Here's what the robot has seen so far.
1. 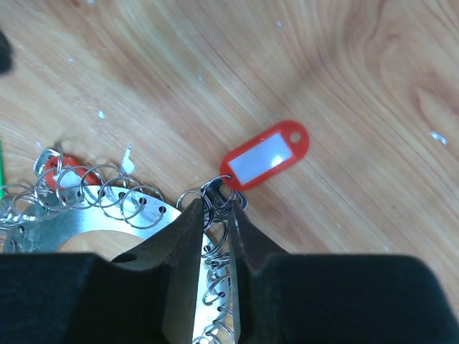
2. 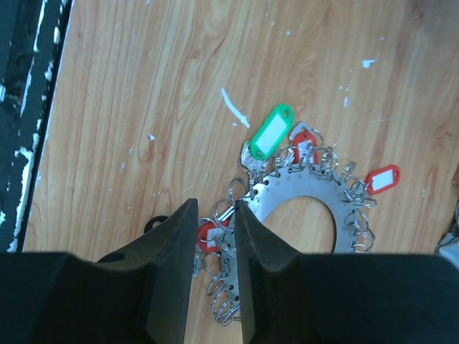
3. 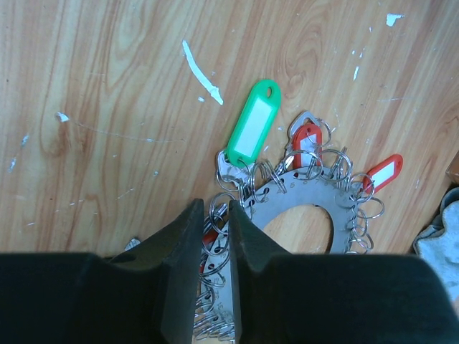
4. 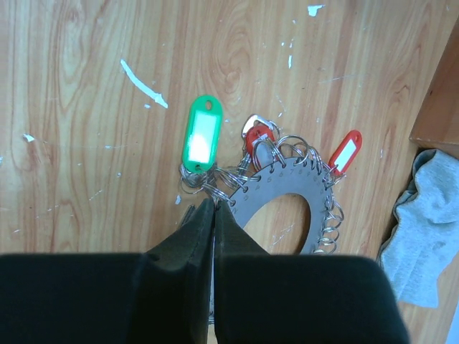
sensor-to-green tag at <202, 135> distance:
17.4 centimetres
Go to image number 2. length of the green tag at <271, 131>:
5.0 centimetres
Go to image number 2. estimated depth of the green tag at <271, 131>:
21.0 centimetres
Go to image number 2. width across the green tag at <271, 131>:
2.1 centimetres
